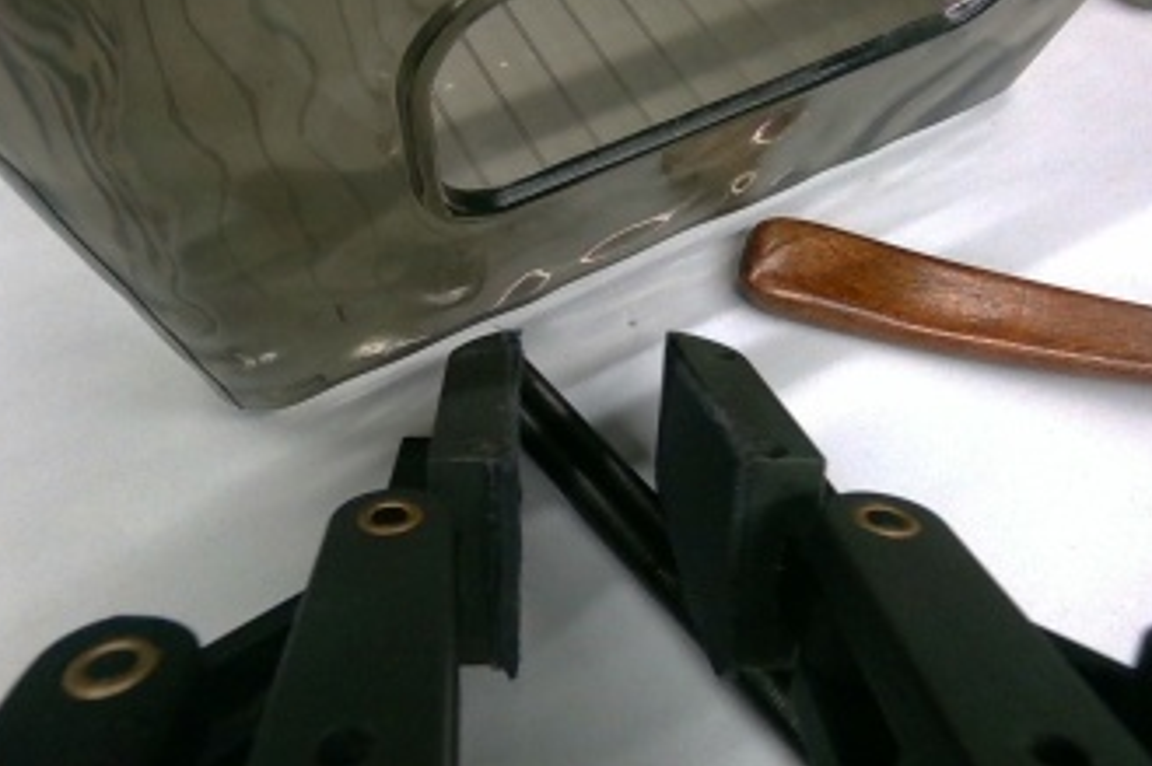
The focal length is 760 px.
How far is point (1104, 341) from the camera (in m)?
0.115
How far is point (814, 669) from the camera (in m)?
0.069
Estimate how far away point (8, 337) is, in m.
0.120
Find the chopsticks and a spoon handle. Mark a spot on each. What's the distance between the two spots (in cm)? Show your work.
Chopsticks: at (579, 456), depth ≈ 10.6 cm
Spoon handle: at (1013, 320), depth ≈ 11.7 cm
Difference across the image ≈ 7.1 cm
Depth difference = 11.7 − 10.6 = 1.1 cm
Distance = √(difference across the image² + depth difference²) = √(7.1² + 1.1²) = 7.2 cm
